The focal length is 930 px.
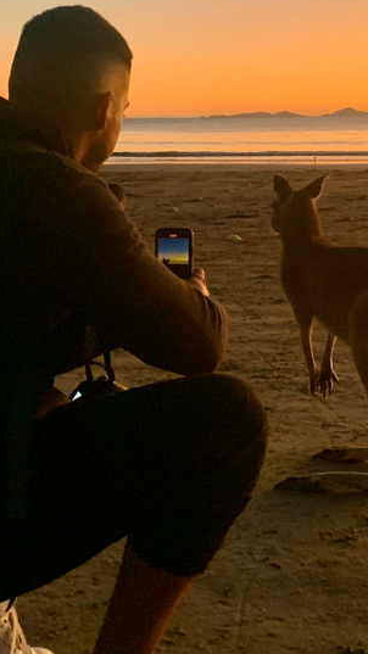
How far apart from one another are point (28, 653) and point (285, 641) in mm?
592

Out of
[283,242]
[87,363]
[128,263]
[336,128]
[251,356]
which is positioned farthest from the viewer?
[336,128]

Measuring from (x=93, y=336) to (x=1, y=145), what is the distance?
1.50ft

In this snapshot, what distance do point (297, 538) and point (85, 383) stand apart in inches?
42.2

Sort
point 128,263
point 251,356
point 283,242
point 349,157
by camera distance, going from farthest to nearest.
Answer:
1. point 349,157
2. point 251,356
3. point 283,242
4. point 128,263

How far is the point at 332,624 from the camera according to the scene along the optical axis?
2.23 metres

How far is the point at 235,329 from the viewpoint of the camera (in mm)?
5220

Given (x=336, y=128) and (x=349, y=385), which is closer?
(x=349, y=385)

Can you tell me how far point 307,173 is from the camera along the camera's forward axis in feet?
55.7

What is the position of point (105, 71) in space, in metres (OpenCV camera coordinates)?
(-0.15, -0.47, 1.74)

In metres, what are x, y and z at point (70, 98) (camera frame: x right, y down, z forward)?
(-0.21, -0.42, 1.71)

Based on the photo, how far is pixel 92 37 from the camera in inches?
68.1

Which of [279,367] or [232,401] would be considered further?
[279,367]

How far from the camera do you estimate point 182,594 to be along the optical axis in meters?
1.78

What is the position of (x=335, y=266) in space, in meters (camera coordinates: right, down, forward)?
(0.54, -0.22, 3.30)

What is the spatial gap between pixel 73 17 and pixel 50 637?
1418 mm

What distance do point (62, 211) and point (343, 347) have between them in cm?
348

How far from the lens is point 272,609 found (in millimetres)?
2306

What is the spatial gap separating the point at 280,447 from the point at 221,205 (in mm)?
8415

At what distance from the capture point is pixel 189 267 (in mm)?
2164

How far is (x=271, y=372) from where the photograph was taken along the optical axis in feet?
14.3

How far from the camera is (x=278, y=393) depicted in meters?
4.04

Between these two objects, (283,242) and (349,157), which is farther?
(349,157)
